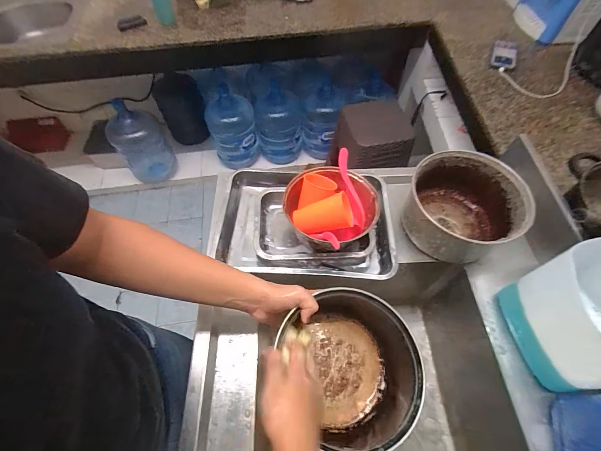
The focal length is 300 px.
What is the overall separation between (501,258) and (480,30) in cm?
96.8

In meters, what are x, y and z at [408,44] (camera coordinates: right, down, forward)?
(0.502, -0.839, 1.375)

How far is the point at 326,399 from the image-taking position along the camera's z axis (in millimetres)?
540

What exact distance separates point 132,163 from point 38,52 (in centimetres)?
59.6

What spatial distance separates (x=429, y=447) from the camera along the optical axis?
2.386 ft

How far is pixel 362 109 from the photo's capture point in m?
1.37

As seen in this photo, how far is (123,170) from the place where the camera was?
1.84m

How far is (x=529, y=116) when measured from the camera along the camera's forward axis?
85.8 cm

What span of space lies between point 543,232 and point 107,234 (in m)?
0.94

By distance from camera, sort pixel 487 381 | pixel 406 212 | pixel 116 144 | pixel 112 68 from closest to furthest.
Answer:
pixel 406 212 → pixel 487 381 → pixel 112 68 → pixel 116 144

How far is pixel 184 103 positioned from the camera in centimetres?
188.1

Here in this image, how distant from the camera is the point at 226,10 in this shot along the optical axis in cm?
129.7

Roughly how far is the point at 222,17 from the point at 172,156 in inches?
36.59

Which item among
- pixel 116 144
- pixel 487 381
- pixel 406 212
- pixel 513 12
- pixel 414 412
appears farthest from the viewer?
pixel 116 144

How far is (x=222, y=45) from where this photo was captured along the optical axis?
117.0 cm

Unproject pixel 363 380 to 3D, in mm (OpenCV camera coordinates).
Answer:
(120, 295, 562)

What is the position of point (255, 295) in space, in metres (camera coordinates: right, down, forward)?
(-0.072, 0.113, 0.475)

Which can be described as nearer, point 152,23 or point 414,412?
point 414,412

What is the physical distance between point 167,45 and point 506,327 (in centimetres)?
144.9

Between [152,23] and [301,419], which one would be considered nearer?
[301,419]

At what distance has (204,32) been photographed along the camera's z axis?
123.9cm

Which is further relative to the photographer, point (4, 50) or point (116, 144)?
point (116, 144)

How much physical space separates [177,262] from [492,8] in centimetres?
152.7
